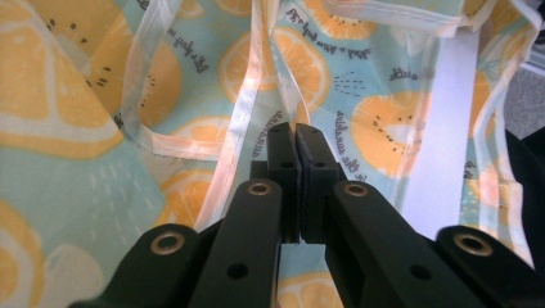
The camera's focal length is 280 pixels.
<question>Is it the point at (401, 62) or the point at (521, 100) that's closer to the camera?</question>
<answer>point at (401, 62)</answer>
<question>Is it the point at (294, 139) or the point at (221, 57) that's closer to the camera?</question>
<answer>point at (294, 139)</answer>
<question>Is it the point at (250, 137) or the point at (271, 184) that's closer to the camera?</question>
<answer>point at (271, 184)</answer>
<question>Is the point at (334, 139) out past 20 centimetres from the camera?</question>
<answer>No</answer>
<question>Not the pixel distance, the real one: how far is the point at (401, 62) from the point at (294, 139) (centimetres)? No need to be exact. Number only.</question>
<answer>8</answer>
